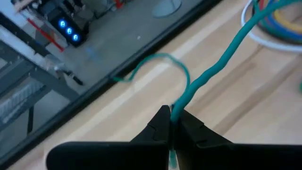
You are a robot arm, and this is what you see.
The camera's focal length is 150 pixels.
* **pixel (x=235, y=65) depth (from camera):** 0.228m
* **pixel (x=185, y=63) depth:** 0.268m
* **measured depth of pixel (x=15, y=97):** 1.128m
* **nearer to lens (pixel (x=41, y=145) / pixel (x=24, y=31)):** Pixel (x=41, y=145)
